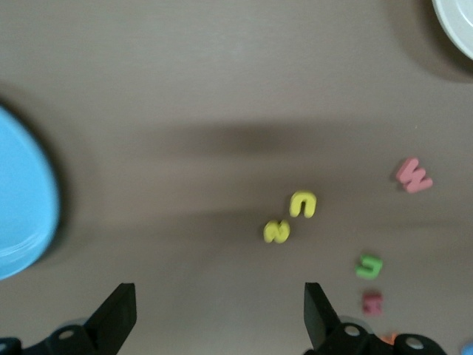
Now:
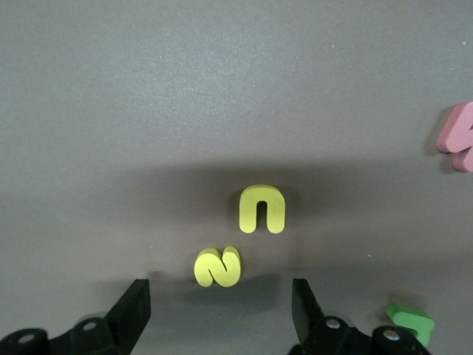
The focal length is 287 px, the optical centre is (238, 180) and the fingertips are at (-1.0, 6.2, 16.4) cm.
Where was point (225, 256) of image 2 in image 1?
[281, 227]
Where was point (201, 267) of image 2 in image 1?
[267, 232]
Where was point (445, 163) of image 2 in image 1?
[399, 186]
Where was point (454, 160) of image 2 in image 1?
[403, 185]
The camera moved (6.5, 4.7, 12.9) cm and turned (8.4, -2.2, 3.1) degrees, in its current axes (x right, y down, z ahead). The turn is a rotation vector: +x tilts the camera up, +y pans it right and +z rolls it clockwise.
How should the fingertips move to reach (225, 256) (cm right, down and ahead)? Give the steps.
In image 1: (281, 227)
Lens distortion: small
Corrected for the turn = (281, 227) rotated by (-8.4, 2.2, -3.1) degrees = (298, 269)
Disparity in x = 298 - 225 = 73 px
Pixels from centre = 298 - 238 = 60 px
Depth = (focal length * move right - pixels from centre * move ahead) / disparity = (287 * 6.5 - 60 * 12.9) / 73 = (1865.5 - 774) / 73 = 1091.5 / 73 = 15.0 cm
Right of the camera = (x - centre x) * depth / focal length = (225 - 238) * 15.0 / 287 = -0.7 cm
Down from the camera = (y - centre y) * depth / focal length = (256 - 180) * 15.0 / 287 = 4.0 cm
Offset = (right, down, depth) - fingertips = (-0.7, 4.0, 15.0) - (-1.0, 6.2, 16.4) = (0.3, -2.2, -1.4) cm
Between the fingers? no
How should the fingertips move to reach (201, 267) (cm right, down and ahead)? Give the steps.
In image 1: (267, 232)
Lens distortion: small
Corrected for the turn = (267, 232) rotated by (-8.4, 2.2, -3.1) degrees = (284, 275)
Disparity in x = 284 - 201 = 83 px
Pixels from centre = 284 - 238 = 46 px
Depth = (focal length * move right - pixels from centre * move ahead) / disparity = (287 * 6.5 - 46 * 12.9) / 83 = (1865.5 - 593.4) / 83 = 1272.1 / 83 = 15.3 cm
Right of the camera = (x - centre x) * depth / focal length = (201 - 238) * 15.3 / 287 = -2.0 cm
Down from the camera = (y - centre y) * depth / focal length = (267 - 180) * 15.3 / 287 = 4.6 cm
Offset = (right, down, depth) - fingertips = (-2.0, 4.6, 15.3) - (-1.0, 6.2, 16.4) = (-1.0, -1.6, -1.1) cm
Between the fingers? maybe
